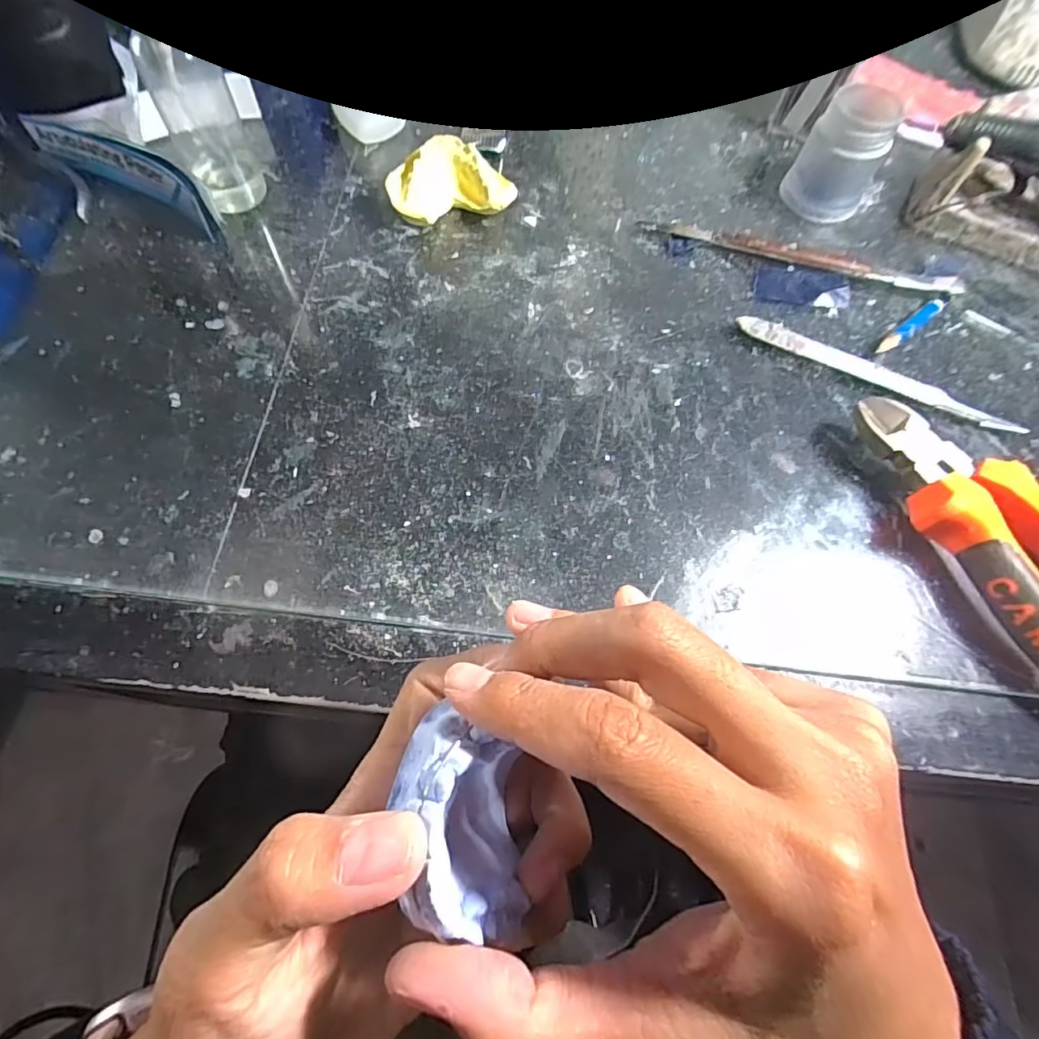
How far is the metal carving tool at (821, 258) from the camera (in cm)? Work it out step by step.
Edges: (638, 224), (964, 291)
Real size across the view ≈ 17.9 cm
Apparent size = √((964 − 638)² + (291 − 224)²) = 333 px
Focal length ≈ 550 px
Depth = focal length × real size ÷ apparent size = 550 × 17.9 ÷ 333 = 29.6 cm
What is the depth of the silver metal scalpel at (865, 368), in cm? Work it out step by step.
Edges: (735, 320), (1028, 432)
Real size across the view ≈ 15.3 cm
Apparent size = √((1028 − 735)² + (432 − 320)²) = 314 px
Depth = focal length × real size ÷ apparent size = 550 × 15.3 ÷ 314 = 26.8 cm
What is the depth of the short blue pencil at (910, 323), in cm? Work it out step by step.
Edges: (873, 355), (945, 299)
Real size across the view ≈ 4.6 cm
Apparent size = √((945 − 873)² + (355 − 299)²) = 91 px
Depth = focal length × real size ÷ apparent size = 550 × 4.6 ÷ 91 = 27.8 cm
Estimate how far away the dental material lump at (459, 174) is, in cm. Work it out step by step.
Edges: (385, 188), (517, 189)
Real size across the view ≈ 7.0 cm
Apparent size = √((517 − 385)² + (189 − 188)²) = 132 px
Depth = focal length × real size ÷ apparent size = 550 × 7.0 ÷ 132 = 29.2 cm
